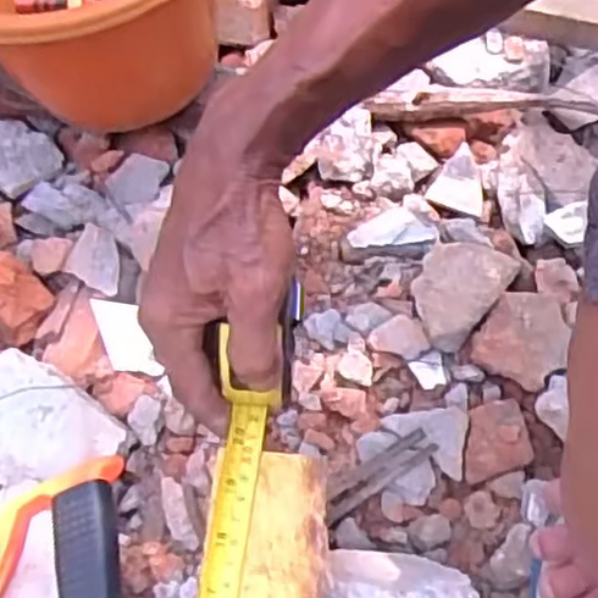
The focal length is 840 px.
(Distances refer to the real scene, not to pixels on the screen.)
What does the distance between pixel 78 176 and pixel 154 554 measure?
0.307 m

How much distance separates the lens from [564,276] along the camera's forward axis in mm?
578

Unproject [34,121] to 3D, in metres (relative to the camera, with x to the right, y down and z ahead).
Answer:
(-0.213, -0.145, 0.697)

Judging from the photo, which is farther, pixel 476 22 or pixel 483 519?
pixel 483 519

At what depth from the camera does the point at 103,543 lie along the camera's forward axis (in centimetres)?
51.5

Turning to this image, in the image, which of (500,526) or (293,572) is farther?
(500,526)

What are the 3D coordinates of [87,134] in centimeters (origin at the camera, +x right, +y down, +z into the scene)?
(-16.9, -13.3, 68.8)

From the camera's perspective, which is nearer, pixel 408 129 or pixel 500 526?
pixel 500 526

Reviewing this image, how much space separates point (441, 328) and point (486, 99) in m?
0.199

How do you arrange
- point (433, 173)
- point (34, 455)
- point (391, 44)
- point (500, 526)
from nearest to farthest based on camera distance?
1. point (391, 44)
2. point (500, 526)
3. point (34, 455)
4. point (433, 173)

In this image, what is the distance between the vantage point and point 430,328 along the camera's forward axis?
22.15 inches

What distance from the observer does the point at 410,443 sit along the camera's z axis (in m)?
0.515

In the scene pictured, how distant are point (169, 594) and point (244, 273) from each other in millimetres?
251

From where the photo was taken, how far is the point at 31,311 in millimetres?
624

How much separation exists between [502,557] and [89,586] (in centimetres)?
24.0

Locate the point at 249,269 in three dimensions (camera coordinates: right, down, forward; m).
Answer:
(-0.021, -0.013, 0.366)

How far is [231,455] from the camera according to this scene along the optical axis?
429 millimetres

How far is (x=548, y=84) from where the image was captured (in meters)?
0.674

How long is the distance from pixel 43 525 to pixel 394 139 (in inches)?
14.43

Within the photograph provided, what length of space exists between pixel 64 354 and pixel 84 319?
29mm

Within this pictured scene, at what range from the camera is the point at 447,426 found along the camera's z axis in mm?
525

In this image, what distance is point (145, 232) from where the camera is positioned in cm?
58.6

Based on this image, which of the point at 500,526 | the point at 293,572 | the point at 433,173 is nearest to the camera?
the point at 293,572
